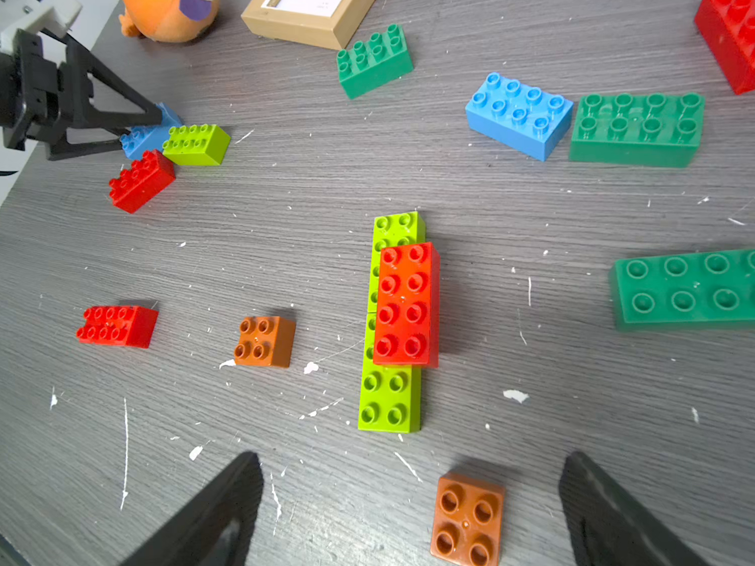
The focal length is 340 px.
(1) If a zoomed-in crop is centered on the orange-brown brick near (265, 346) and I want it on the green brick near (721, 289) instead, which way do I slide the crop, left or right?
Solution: Right.
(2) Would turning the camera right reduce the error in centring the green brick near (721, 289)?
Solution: Yes.
